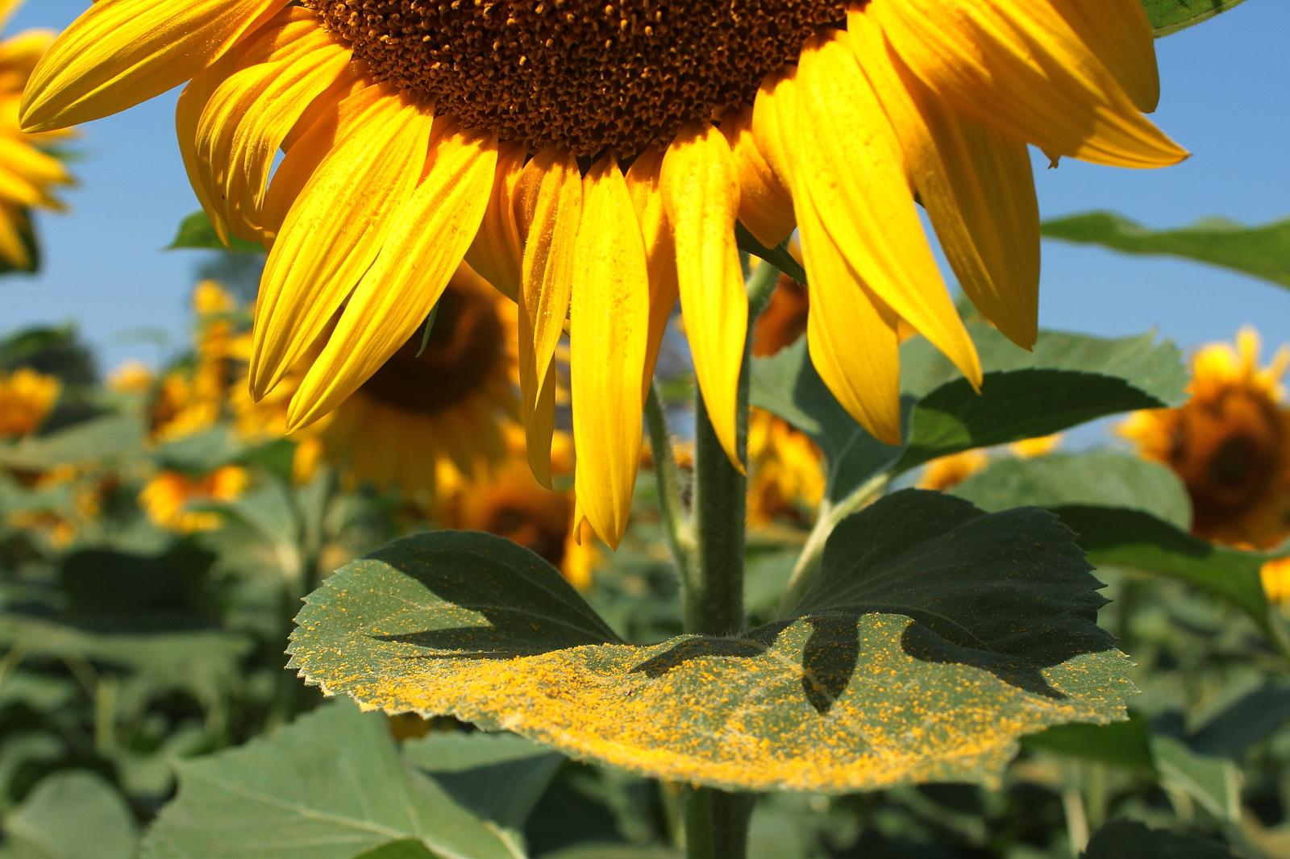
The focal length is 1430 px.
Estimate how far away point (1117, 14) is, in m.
0.30
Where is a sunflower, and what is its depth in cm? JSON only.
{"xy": [412, 399], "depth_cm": 80.1}
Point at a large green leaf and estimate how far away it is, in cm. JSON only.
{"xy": [748, 680], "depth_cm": 29.5}
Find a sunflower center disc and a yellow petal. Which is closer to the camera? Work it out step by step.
Sunflower center disc: pixel (443, 358), depth ≈ 79.0 cm
Yellow petal: pixel (609, 348), depth ≈ 31.4 cm
Compare the depths: 31.4 < 79.0
Closer to the camera: yellow petal
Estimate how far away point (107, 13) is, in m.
0.34
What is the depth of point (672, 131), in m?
0.33
